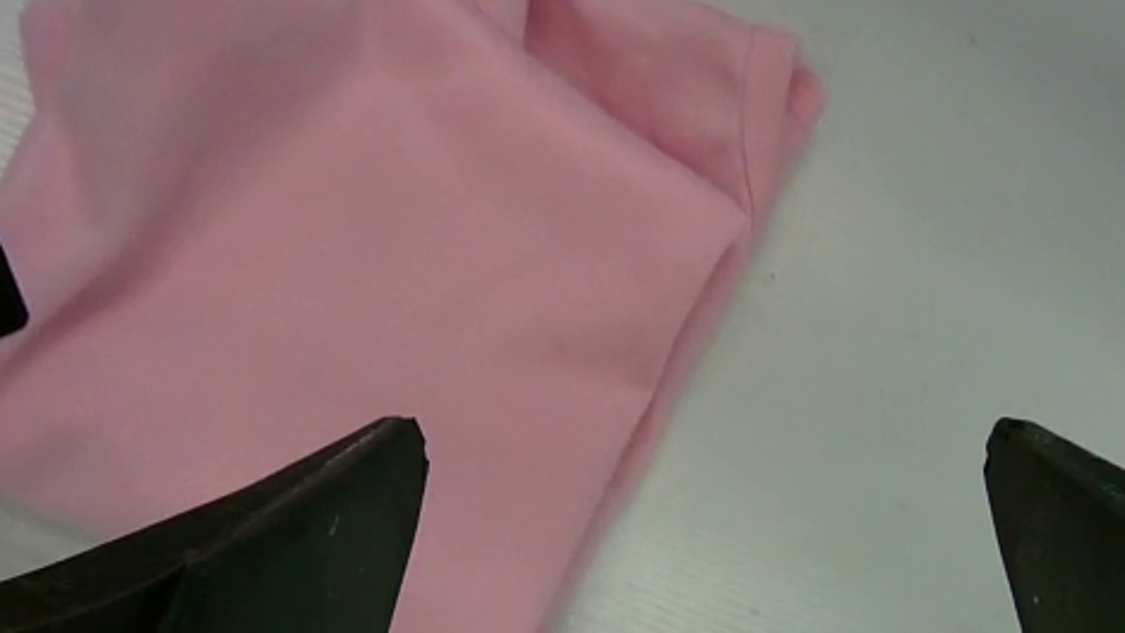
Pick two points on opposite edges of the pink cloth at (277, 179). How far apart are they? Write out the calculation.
True span ≈ 19.7 cm
Endpoints: (26, 59), (685, 373)
Span in the image = √((685 - 26)² + (373 - 59)²) = 730 px
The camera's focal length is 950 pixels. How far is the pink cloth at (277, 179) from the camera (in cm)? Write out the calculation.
Distance = focal length × true span / span in the image = 950 × 19.7 / 730 = 25.6 cm
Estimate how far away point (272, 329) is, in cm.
22.7
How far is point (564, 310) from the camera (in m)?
0.247
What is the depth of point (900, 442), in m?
0.309
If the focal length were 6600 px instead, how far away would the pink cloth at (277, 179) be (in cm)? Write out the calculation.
Distance = focal length × true span / span in the image = 6600 × 19.7 / 730 = 178.1 cm
